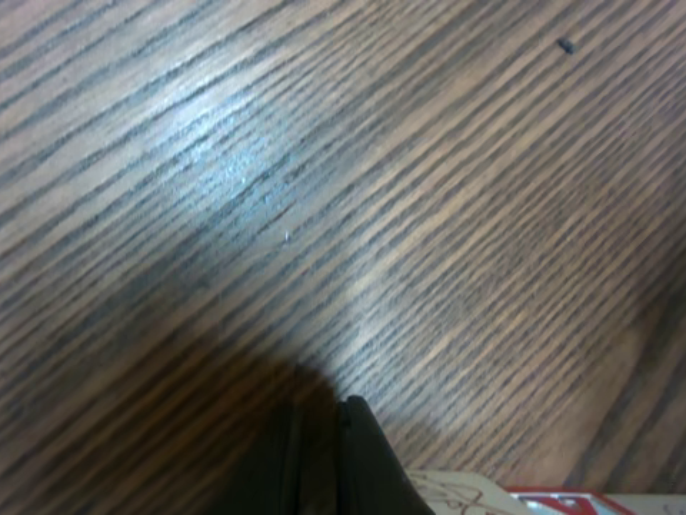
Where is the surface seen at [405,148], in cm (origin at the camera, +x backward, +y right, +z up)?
(-10.6, 1.4, 2.5)

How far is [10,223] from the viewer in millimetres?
84

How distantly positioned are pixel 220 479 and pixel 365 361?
38mm

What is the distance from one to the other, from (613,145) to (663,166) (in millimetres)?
16

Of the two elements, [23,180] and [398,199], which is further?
[398,199]

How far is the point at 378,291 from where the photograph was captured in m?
0.103

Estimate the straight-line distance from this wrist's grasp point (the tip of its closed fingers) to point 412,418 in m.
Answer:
0.024

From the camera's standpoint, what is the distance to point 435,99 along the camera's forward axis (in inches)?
4.25

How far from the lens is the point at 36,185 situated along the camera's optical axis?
0.085 m

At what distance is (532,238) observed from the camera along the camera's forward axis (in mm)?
113

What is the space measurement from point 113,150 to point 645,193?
127mm

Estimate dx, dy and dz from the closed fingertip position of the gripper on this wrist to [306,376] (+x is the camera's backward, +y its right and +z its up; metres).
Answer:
(-0.003, 0.000, 0.009)

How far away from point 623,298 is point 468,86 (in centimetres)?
6.5

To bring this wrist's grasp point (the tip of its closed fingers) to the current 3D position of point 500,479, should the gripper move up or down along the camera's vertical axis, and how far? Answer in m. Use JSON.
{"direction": "down", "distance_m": 0.017}

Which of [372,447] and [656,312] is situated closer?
[372,447]

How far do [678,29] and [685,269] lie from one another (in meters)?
0.063

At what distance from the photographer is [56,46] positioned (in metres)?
0.087

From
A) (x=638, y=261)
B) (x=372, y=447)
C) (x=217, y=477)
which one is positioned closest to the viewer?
(x=372, y=447)

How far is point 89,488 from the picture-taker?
0.086 meters

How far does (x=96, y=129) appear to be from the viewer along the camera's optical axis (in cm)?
8.8

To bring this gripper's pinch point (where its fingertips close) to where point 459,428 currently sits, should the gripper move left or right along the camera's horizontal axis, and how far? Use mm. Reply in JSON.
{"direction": "right", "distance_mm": 34}

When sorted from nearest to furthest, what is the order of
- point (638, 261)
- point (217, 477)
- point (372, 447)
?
point (372, 447)
point (217, 477)
point (638, 261)

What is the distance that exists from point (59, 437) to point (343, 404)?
0.180ft

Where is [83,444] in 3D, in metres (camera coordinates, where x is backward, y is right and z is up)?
(-0.086, -0.050, -0.036)

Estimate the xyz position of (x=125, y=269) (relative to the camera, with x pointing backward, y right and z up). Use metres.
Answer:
(-0.089, -0.043, -0.002)

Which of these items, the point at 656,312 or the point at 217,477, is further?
the point at 656,312

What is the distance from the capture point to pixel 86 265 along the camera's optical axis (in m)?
0.087
